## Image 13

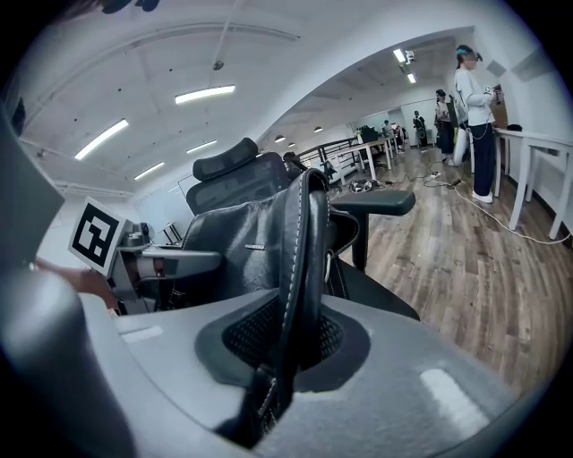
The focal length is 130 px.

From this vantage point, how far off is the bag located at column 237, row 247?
Around 16.2 centimeters.
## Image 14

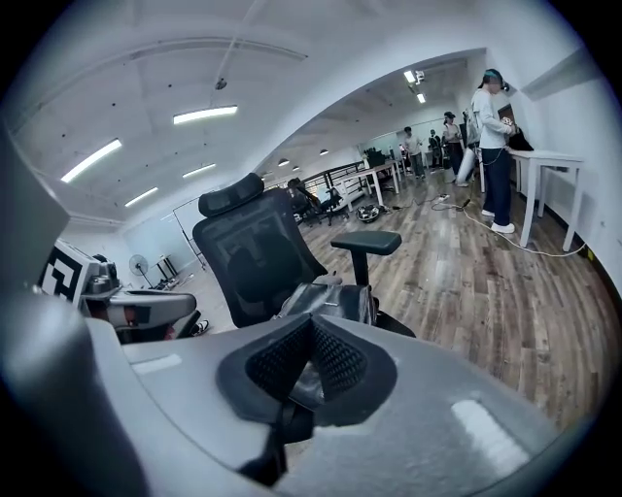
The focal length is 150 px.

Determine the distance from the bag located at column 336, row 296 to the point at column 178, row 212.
I get 435.5 centimeters.
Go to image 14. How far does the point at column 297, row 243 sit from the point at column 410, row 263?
Roughly 100.0 centimeters.
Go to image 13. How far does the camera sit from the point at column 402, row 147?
The point at column 402, row 147 sits about 364.4 centimeters away.
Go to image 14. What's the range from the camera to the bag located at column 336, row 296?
Around 36.9 centimeters.
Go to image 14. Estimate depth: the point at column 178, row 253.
Looks like 427.0 centimeters.
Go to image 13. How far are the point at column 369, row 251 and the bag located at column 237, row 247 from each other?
Just about 109.1 centimeters.
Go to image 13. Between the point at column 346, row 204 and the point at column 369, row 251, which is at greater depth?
The point at column 369, row 251 is deeper.
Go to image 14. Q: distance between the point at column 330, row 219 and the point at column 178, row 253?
~549.1 centimeters
